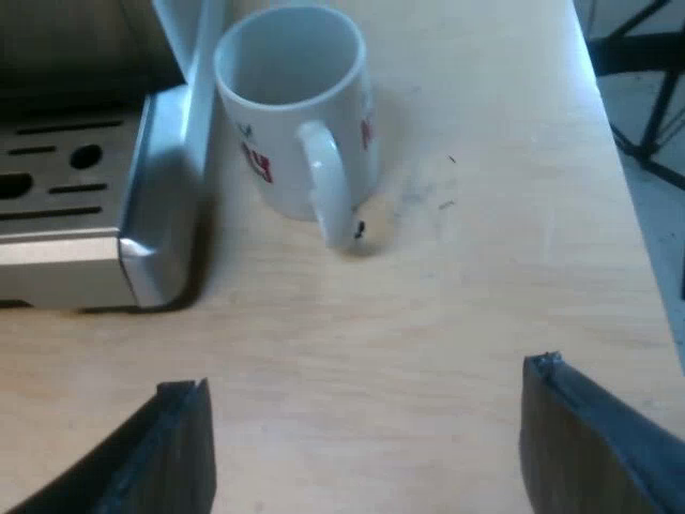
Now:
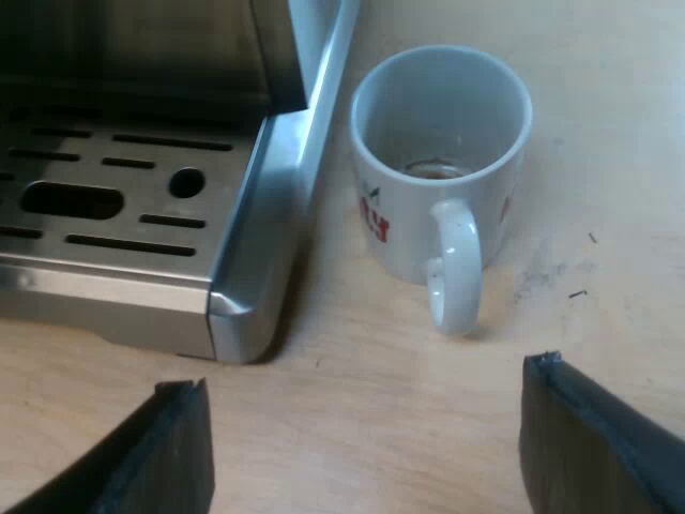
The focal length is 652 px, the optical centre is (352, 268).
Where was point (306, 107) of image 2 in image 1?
[184, 82]
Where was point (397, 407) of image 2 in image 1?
[306, 321]
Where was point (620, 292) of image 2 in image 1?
[481, 198]
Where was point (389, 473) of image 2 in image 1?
[305, 374]
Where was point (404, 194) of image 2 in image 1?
[273, 125]
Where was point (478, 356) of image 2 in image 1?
[370, 268]
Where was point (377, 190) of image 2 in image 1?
[249, 127]
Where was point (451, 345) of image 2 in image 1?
[346, 264]
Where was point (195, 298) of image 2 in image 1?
[107, 246]
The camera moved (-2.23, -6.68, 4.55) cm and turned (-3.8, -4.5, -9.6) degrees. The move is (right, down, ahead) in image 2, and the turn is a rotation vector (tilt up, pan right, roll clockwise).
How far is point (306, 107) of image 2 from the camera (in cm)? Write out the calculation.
Match in image 1: (184, 82)
Lens distortion: small
With the camera's turn undone = (184, 82) rotated by (3.8, 4.5, 9.6) degrees = (271, 16)
Disparity in y = 16 - 107 = -91 px
Pixels from centre = 16 - 268 = -252 px
Depth = (focal length · move down - pixels from centre · move ahead) / disparity = (652 · (-6.68) - (-252) · 4.55) / (-91) = (-4355.36 - (-1146.6)) / (-91) = -3208.76 / (-91) = 35.3 cm
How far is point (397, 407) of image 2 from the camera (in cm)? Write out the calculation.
Match in image 1: (306, 321)
Lens distortion: small
With the camera's turn undone = (306, 321) rotated by (3.8, 4.5, 9.6) degrees = (353, 274)
Disparity in y = 274 - 407 = -133 px
Pixels from centre = 274 - 268 = 6 px
Depth = (focal length · move down - pixels from centre · move ahead) / disparity = (652 · (-6.68) - 6 · 4.55) / (-133) = (-4355.36 - 27.3) / (-133) = -4382.66 / (-133) = 33.0 cm
